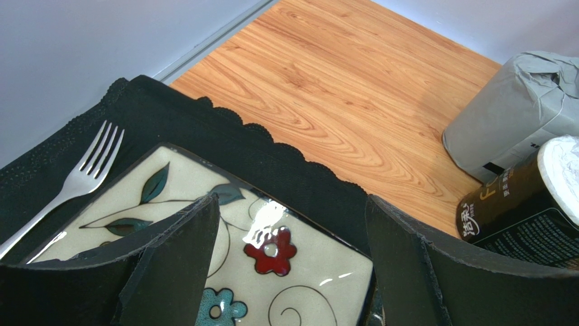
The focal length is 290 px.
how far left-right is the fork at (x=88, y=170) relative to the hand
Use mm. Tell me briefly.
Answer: Probably 169 mm to the left.
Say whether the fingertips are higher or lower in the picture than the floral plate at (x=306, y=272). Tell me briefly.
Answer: The fingertips are higher in the picture.
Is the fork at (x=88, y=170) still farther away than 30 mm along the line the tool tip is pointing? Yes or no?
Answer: Yes
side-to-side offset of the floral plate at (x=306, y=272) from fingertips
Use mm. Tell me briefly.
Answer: Around 11 mm to the right.
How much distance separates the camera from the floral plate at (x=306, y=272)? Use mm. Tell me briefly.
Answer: Maybe 222 mm.
